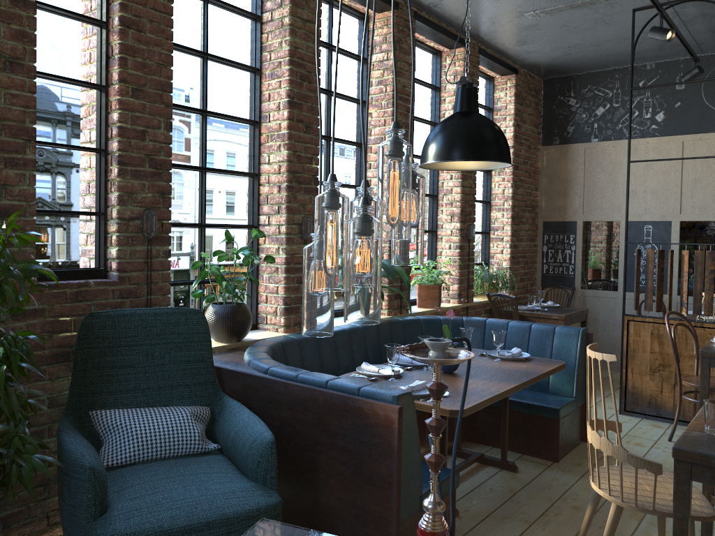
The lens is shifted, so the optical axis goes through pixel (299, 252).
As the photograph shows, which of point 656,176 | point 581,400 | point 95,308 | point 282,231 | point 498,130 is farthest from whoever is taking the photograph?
point 656,176

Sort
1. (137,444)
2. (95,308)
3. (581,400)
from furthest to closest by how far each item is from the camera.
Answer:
(581,400) > (95,308) > (137,444)

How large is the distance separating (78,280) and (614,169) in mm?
5980

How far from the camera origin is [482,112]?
667 cm

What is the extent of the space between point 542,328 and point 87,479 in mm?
3426

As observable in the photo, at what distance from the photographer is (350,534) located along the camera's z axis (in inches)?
100

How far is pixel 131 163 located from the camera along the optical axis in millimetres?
3010

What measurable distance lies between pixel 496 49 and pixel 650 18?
1480 millimetres

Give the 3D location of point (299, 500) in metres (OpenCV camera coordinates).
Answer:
(0.00, 1.10, 2.73)

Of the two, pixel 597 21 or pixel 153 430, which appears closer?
pixel 153 430

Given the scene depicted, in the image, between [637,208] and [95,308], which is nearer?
[95,308]

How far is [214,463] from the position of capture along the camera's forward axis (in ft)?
8.28

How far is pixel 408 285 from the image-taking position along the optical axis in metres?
4.70

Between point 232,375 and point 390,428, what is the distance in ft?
2.96

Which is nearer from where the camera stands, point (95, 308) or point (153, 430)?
point (153, 430)

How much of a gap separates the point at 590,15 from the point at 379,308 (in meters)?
4.95

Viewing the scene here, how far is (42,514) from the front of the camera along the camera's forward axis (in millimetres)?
2738

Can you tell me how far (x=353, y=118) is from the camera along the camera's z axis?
4888mm

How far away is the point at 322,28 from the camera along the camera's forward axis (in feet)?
14.9

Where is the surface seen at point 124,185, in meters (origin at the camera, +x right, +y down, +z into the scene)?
(-0.85, -0.32, 2.98)

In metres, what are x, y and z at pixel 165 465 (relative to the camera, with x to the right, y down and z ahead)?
(-0.53, 0.86, 2.46)

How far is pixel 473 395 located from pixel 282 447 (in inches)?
39.5

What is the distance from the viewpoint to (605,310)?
6792mm
